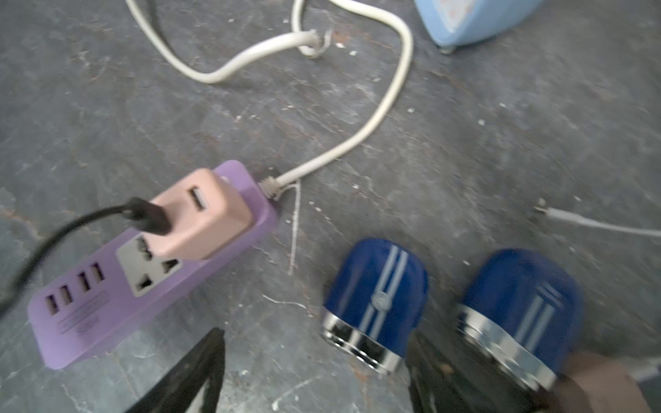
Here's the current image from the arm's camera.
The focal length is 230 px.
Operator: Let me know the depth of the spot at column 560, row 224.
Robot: about 17.1 centimetres
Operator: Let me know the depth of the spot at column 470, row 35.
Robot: about 17.4 centimetres
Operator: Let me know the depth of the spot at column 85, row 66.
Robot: about 21.6 centimetres
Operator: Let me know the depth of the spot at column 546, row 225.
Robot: about 17.2 centimetres
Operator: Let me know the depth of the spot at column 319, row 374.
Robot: about 15.7 centimetres
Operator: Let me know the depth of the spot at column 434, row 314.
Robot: about 16.3 centimetres
